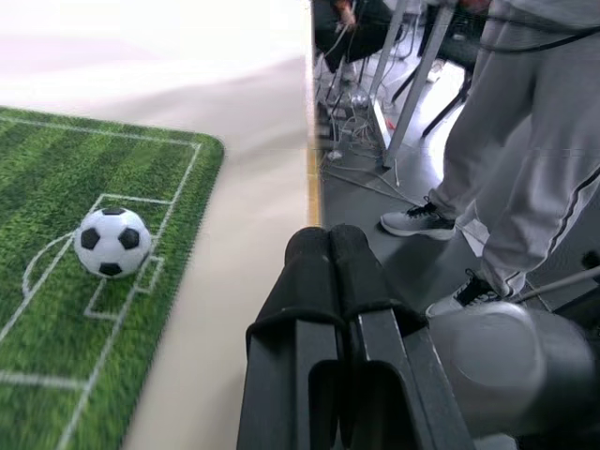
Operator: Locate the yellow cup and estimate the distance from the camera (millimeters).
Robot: not in the image
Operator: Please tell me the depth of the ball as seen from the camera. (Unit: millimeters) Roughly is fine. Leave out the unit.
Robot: 119
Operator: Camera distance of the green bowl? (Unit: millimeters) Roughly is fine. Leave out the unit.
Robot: not in view
